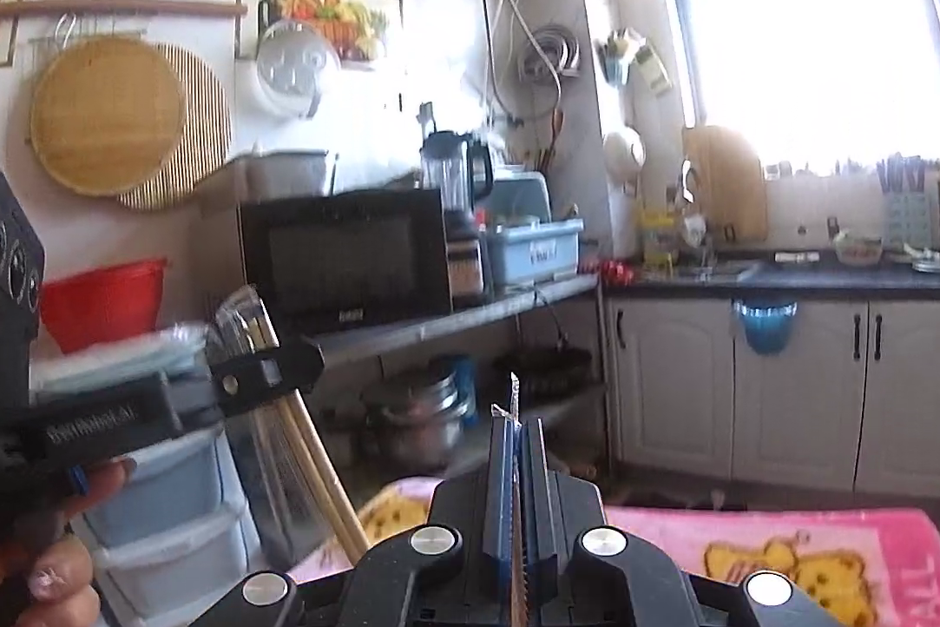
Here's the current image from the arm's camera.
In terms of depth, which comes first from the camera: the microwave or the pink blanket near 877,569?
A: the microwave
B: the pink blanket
B
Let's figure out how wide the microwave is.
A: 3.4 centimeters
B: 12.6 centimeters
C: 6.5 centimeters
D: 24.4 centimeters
D
